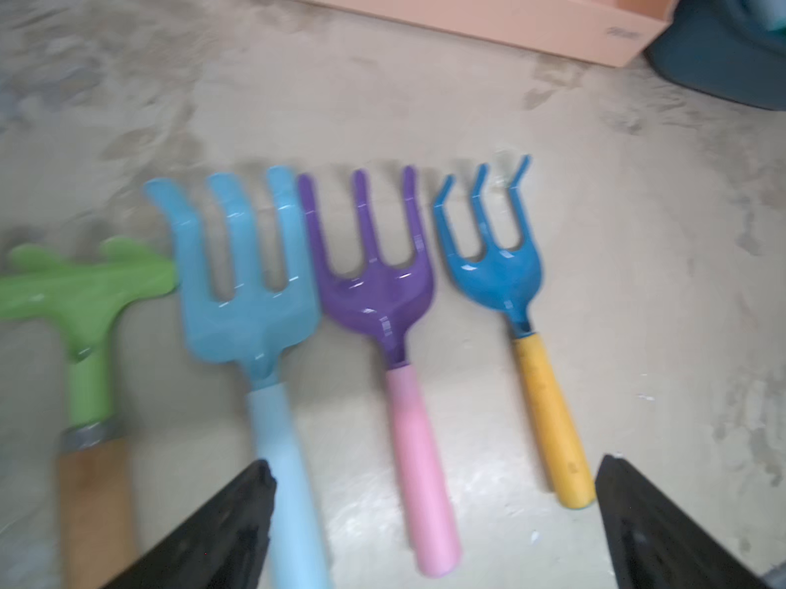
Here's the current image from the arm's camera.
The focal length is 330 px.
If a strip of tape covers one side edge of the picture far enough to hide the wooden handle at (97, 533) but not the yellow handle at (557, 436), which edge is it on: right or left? left
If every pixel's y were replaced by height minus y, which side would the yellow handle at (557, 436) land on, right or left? right
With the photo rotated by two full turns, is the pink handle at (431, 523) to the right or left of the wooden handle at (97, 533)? right
